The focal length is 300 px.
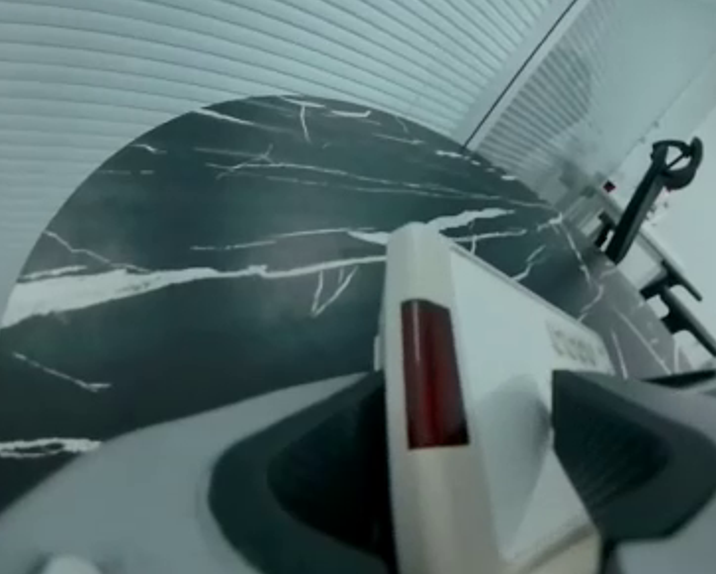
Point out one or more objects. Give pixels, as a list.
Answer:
- telephone (481, 363)

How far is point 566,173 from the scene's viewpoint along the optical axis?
0.871m

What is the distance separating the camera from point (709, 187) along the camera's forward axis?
112.5cm

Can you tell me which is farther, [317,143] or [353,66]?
[353,66]

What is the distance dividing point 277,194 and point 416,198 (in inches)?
5.64

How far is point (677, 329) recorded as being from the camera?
0.483 meters

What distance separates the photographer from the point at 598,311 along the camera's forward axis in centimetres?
31.2

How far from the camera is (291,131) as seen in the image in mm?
274

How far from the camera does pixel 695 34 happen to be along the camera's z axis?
36.2 cm

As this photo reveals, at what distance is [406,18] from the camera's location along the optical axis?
0.340m

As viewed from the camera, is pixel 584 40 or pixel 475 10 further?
pixel 584 40

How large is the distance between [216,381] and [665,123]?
1935 millimetres

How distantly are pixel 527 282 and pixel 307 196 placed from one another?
23.4 cm

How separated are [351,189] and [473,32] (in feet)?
1.363

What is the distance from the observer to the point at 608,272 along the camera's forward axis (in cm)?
44.0

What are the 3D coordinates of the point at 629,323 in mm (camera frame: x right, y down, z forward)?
(399, 75, 333)

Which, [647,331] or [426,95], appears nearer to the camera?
[647,331]

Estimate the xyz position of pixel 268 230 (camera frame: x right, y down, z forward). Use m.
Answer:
(-0.057, -0.033, 0.190)
